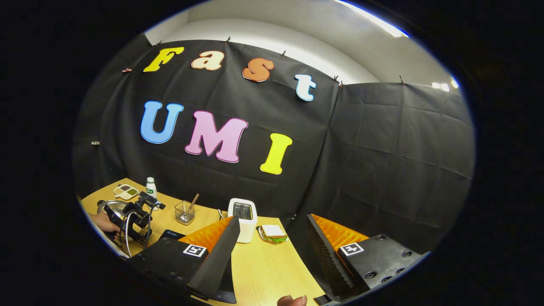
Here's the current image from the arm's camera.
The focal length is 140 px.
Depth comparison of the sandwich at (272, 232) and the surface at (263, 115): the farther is the surface at (263, 115).
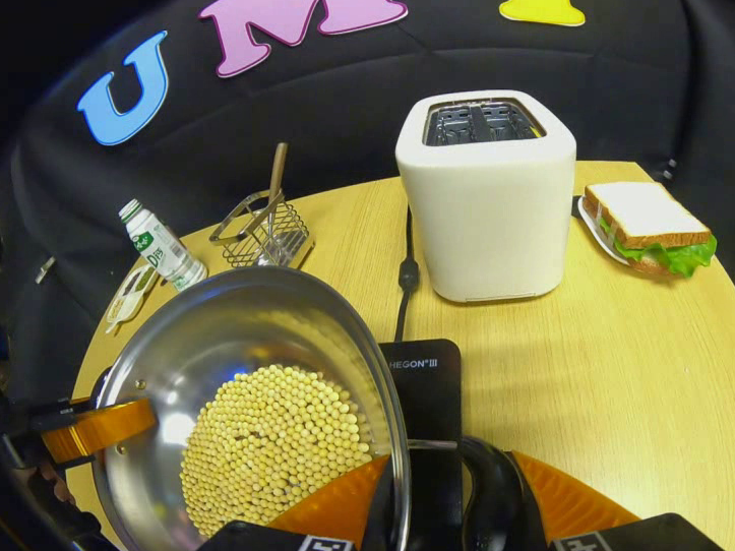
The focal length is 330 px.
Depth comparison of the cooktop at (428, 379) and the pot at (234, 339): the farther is the pot.
